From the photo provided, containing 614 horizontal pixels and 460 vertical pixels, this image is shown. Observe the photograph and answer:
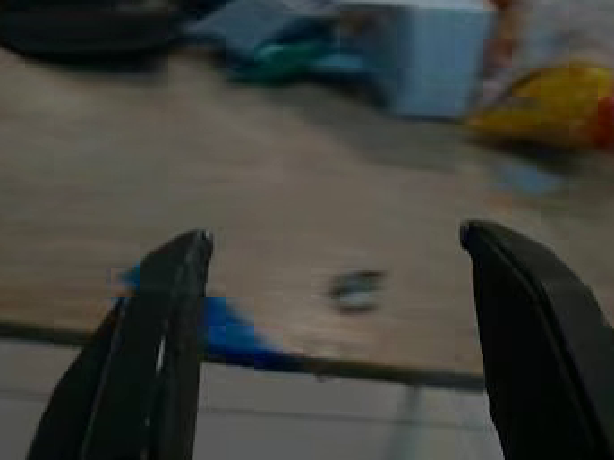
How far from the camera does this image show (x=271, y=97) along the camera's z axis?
1.260 ft

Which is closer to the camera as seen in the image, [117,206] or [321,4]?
[117,206]

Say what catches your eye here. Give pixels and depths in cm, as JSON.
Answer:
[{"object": "blue scrap", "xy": [230, 335], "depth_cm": 23.9}]

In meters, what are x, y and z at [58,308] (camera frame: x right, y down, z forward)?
(-0.078, 0.025, 0.233)

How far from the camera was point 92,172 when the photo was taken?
0.29 m

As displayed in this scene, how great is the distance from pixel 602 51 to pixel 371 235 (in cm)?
16.6

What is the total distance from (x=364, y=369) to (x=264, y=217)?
8.1 cm

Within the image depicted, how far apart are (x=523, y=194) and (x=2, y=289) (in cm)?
23.6

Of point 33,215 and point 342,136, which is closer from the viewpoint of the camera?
point 33,215

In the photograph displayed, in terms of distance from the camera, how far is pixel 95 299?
0.785 feet

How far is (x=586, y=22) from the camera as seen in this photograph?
369 mm

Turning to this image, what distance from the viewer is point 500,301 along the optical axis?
0.10m

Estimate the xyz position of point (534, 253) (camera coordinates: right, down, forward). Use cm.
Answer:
(3.0, 0.3, 9.8)

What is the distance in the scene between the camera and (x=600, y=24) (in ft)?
1.21

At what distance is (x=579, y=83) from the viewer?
0.36 metres

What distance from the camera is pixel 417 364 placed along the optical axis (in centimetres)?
24.6

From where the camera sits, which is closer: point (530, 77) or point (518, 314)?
point (518, 314)

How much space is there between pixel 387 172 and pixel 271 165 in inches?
2.21
